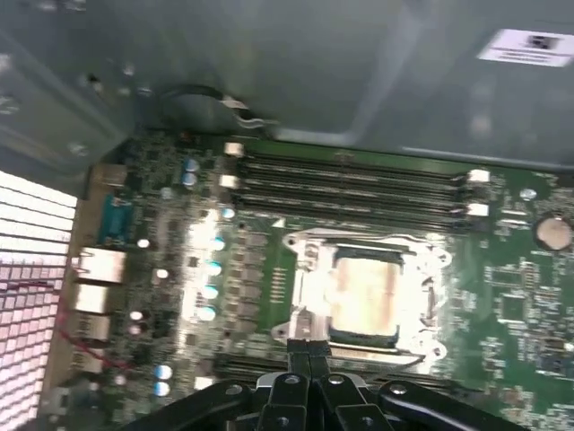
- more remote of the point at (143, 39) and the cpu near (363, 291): the cpu near (363, 291)
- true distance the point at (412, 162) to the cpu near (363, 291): 3.5 inches
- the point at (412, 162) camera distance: 9.0 inches
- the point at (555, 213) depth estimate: 8.6 inches
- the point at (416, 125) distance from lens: 7.5 inches
